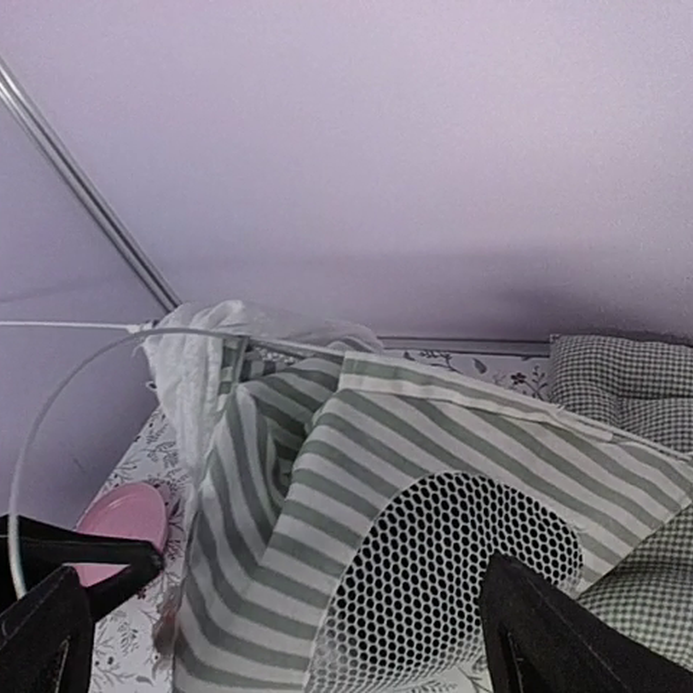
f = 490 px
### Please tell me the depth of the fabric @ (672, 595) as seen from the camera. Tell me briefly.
23.5 cm, roughly.

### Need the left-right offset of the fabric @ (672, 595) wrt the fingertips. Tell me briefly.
27.0 cm to the right.

